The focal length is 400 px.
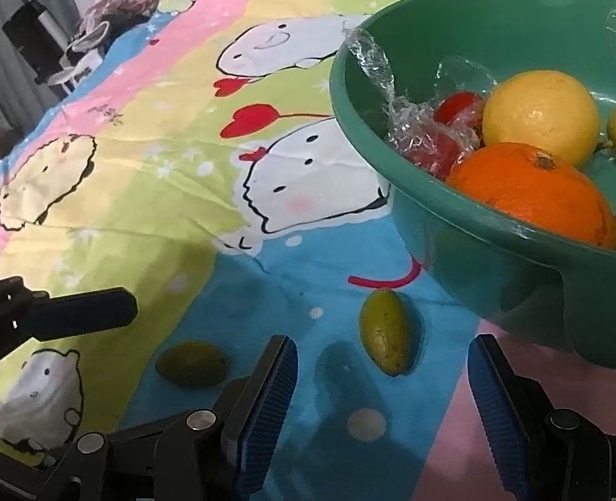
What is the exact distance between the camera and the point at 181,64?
0.393 m

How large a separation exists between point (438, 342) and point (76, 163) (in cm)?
34.2

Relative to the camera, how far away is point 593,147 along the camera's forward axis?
5.33 inches

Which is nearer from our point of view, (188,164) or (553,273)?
(553,273)

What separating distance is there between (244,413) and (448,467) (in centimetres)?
6.9

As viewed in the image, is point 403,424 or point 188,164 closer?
point 403,424

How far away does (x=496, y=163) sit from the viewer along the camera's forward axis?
110mm

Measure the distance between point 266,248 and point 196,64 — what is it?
294 mm

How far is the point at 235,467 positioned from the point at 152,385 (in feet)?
0.330

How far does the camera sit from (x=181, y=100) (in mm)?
326

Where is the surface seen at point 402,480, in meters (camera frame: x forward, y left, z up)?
(0.109, -0.027, -0.073)

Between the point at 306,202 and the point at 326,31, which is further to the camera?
the point at 326,31

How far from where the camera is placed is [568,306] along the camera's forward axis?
0.198 ft

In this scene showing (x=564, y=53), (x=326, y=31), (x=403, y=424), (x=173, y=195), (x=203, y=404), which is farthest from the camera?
(x=326, y=31)

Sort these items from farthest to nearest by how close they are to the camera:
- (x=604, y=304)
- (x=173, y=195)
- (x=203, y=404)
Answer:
1. (x=173, y=195)
2. (x=203, y=404)
3. (x=604, y=304)

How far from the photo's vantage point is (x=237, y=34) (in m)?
0.405

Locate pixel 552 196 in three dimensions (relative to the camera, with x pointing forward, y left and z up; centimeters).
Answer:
(9.7, -6.9, 1.6)

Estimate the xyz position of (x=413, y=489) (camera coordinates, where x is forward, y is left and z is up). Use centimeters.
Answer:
(10.6, -3.0, -7.6)

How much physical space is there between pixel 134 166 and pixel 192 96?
9.0 cm

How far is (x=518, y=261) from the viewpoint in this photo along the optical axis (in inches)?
3.01

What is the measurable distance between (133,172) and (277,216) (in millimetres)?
143

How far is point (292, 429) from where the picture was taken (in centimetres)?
13.1

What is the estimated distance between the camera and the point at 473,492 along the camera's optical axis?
9.8 centimetres
